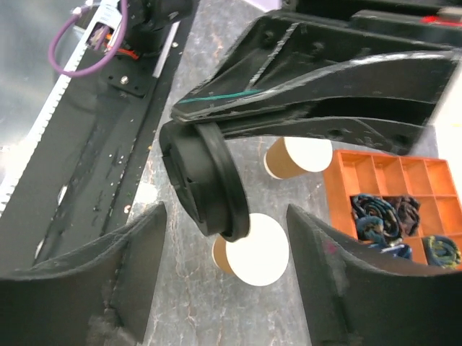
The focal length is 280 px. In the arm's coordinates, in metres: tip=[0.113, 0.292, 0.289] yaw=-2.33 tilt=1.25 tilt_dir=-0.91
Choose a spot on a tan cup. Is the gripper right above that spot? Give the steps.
Tan cup: pixel (281, 166)
Spot straight below the gripper: (226, 212)
Gap right in the image ≈ 0.197 m
Gap up in the image ≈ 0.140 m
Image right, in the arm's axes = (cos(yaw), sin(yaw)) = (cos(-2.33), sin(-2.33)) = (-0.688, -0.725)
Image up, in the arm's axes = (-sin(yaw), cos(yaw)) = (0.725, -0.688)
Move = gap right · image right + gap up · image up = 0.197 · (-0.688, -0.725) + 0.140 · (0.725, -0.688) = (-0.034, -0.239) m
Goal = tip + move = (0.113, 0.292) + (-0.034, -0.239) = (0.079, 0.053) m
Distance to move = √((-0.034)² + (-0.239)²) = 0.241 m
Lined up (within 0.02 m)? 0.241 ≥ 0.02, so no
